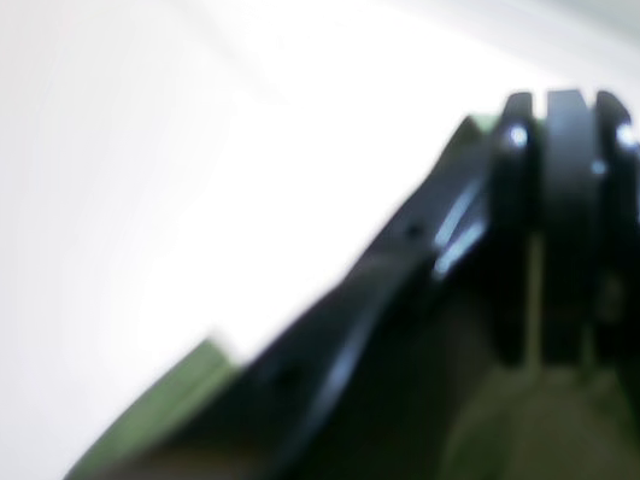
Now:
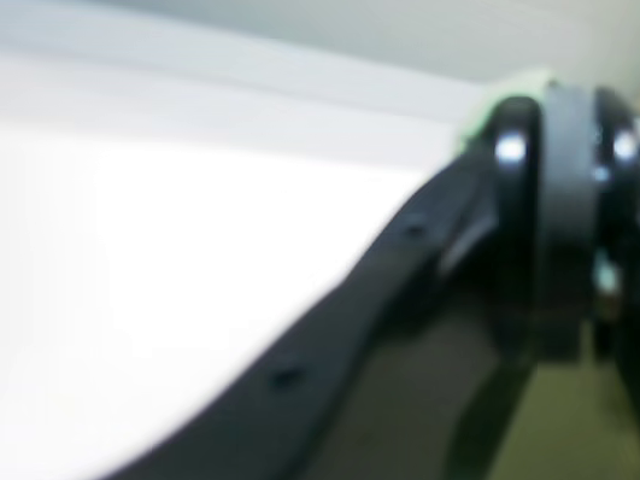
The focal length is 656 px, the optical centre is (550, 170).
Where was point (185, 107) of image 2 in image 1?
[491, 26]
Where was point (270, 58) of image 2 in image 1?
[540, 9]
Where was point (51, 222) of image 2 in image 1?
[426, 71]
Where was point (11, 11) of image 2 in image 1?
out of view
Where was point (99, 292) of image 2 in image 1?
[451, 116]
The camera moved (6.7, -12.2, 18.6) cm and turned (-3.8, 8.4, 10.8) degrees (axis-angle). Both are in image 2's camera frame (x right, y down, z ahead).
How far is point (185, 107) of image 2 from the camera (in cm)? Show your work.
In image 1: (491, 26)
Lens distortion: small
Without the rotation = (491, 26) rotated by (3.8, -8.4, -10.8) degrees = (359, -1)
Shift in x = 359 - 185 = 174 px
Pixels from centre = 359 - 550 = -191 px
Depth = (focal length * move right - pixels from centre * move ahead) / shift = (656 * 6.7 - (-191) * 18.6) / 174 = (4395.2 - (-3552.6)) / 174 = 7947.8 / 174 = 45.7 cm
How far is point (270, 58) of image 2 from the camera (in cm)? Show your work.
In image 1: (540, 9)
Lens distortion: small
Without the rotation = (540, 9) rotated by (3.8, -8.4, -10.8) degrees = (407, -27)
Shift in x = 407 - 270 = 137 px
Pixels from centre = 407 - 550 = -143 px
Depth = (focal length * move right - pixels from centre * move ahead) / shift = (656 * 6.7 - (-143) * 18.6) / 137 = (4395.2 - (-2659.8)) / 137 = 7055 / 137 = 51.5 cm
